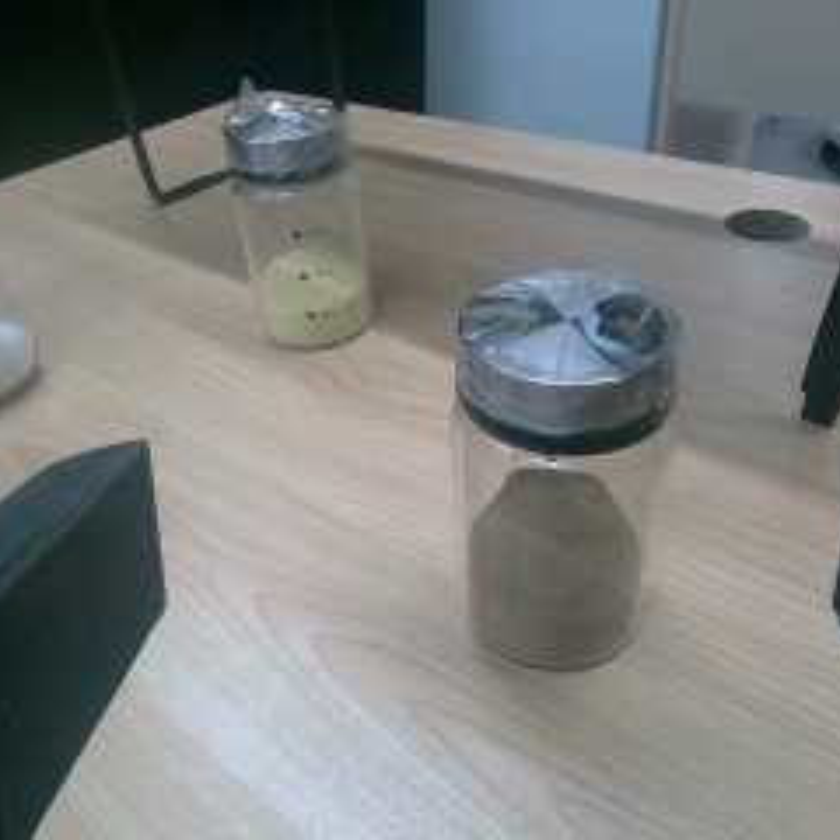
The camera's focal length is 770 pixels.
### Judging by the image, how wide do you think the plastic-wrapped lid near (568, 372) is? Give it in cm. Leave out the unit.
5.6

### How far off is the plastic-wrapped lid near (568, 372) from whoever took this picture? Give it in cm. Leave out the unit.
19.1

